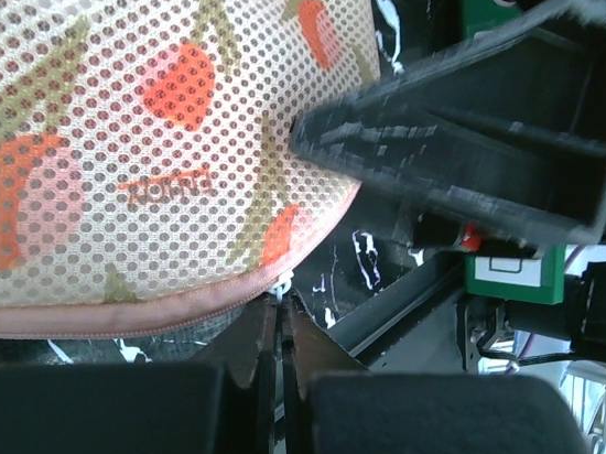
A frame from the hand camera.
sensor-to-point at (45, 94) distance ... 4 inches.
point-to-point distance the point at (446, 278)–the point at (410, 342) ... 3 inches.
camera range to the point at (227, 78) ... 5 inches.
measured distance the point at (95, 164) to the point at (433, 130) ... 3 inches.
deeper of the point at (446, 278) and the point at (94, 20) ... The point at (446, 278).
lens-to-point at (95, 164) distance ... 4 inches.
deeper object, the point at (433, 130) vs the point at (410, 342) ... The point at (410, 342).
